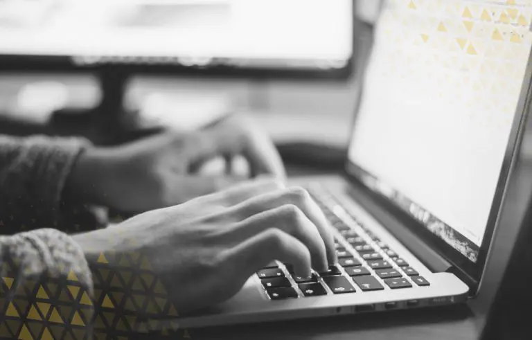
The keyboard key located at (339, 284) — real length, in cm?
~2.2 cm

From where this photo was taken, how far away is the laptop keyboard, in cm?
~52.8 cm

